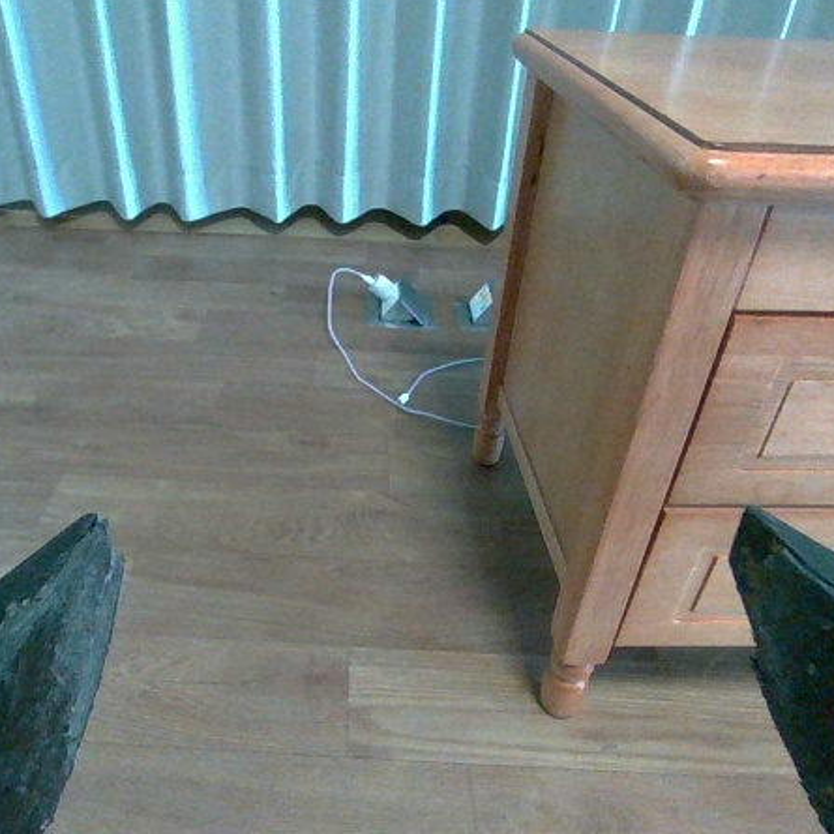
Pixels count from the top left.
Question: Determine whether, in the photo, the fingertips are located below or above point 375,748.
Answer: above

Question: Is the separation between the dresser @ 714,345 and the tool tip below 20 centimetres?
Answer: no

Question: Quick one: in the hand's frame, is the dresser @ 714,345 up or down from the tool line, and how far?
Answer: 12.3 centimetres down

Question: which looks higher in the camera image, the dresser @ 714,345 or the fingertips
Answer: the dresser @ 714,345

